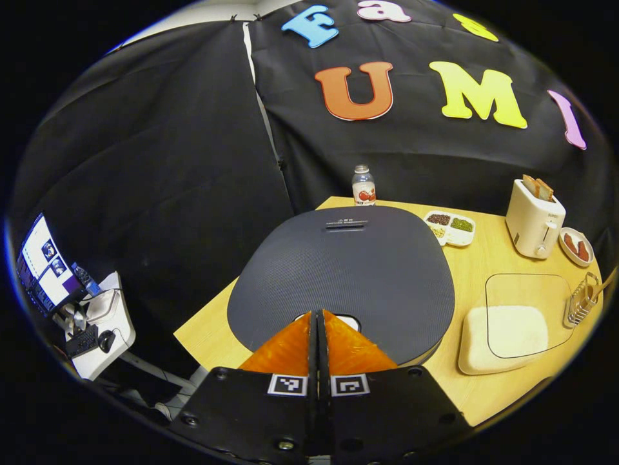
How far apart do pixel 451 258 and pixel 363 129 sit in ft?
1.878

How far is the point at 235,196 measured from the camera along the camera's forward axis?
89.5 centimetres

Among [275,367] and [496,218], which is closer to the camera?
[275,367]

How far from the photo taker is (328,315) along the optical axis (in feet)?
0.433

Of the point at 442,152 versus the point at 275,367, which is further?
the point at 442,152

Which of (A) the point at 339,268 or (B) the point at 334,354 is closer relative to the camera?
(B) the point at 334,354

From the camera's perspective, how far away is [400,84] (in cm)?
48.4

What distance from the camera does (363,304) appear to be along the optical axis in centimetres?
14.5

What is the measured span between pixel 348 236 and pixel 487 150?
701mm

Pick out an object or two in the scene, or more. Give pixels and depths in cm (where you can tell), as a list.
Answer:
- clear lid [509,329]
- rice cooker [342,278]: 17.1 cm
- pale button [350,319]

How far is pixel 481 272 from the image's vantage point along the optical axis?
30.3 centimetres

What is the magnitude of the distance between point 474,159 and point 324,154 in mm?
579

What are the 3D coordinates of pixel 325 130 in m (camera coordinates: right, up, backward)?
(0.055, 0.450, -0.708)

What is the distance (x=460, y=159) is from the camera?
529 millimetres

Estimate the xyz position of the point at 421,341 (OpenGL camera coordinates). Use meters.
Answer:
(0.075, -0.085, -0.107)

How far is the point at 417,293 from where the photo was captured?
0.457ft

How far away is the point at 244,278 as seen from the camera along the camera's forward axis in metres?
0.193

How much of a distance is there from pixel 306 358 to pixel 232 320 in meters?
0.094
